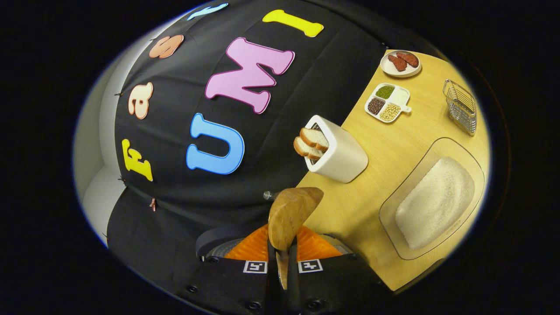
Prompt: If you measured from the camera, would pixel column 345, row 184 or pixel column 292, row 111 be closer? Use a full sentence.
Response: Of pixel column 345, row 184 and pixel column 292, row 111, nearest the camera position is pixel column 345, row 184.

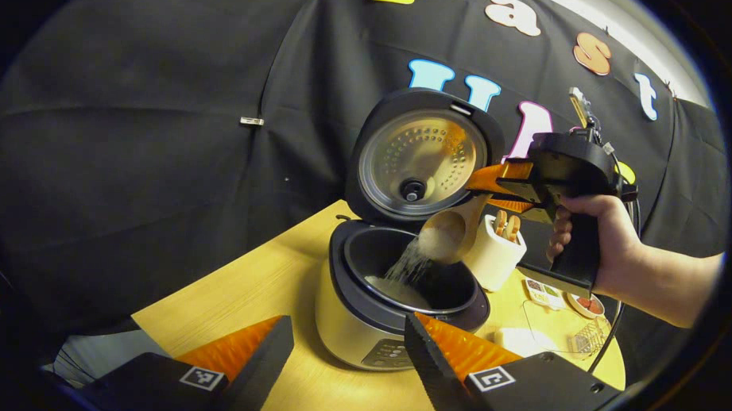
Prompt: If you measured from the camera, would pixel column 219, row 93 or pixel column 530, row 318 be closer? Use a full sentence.
Response: Of pixel column 219, row 93 and pixel column 530, row 318, nearest the camera position is pixel column 530, row 318.

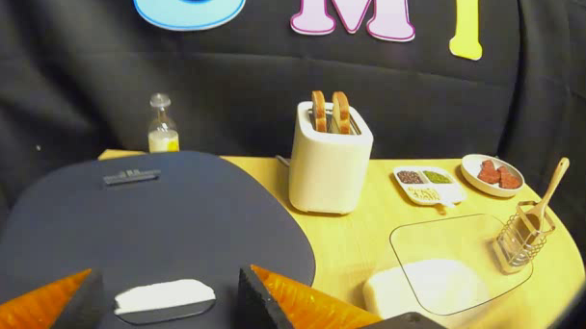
Prompt: If you measured from the camera, would pixel column 50, row 22 or pixel column 72, row 291 be closer? Use a full sentence.
Response: Of pixel column 50, row 22 and pixel column 72, row 291, nearest the camera position is pixel column 72, row 291.

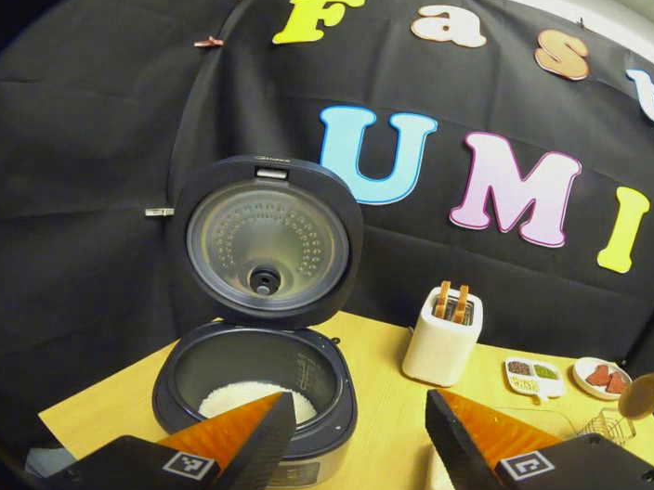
Prompt: If you measured from the camera, would pixel column 136, row 322 or pixel column 365, row 362 be closer? Use a full sentence.
Response: Of pixel column 136, row 322 and pixel column 365, row 362, nearest the camera position is pixel column 365, row 362.

